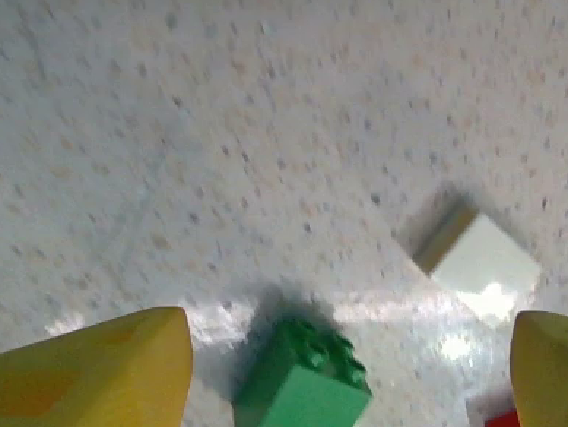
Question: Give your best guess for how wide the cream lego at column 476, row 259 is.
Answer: 3.0 centimeters

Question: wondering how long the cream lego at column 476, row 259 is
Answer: 4.4 centimeters

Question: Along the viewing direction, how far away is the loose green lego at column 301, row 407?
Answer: 18.6 centimeters

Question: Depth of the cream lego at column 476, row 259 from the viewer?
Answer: 21.3 centimeters

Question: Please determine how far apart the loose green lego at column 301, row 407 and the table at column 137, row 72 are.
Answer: 12.3 centimeters

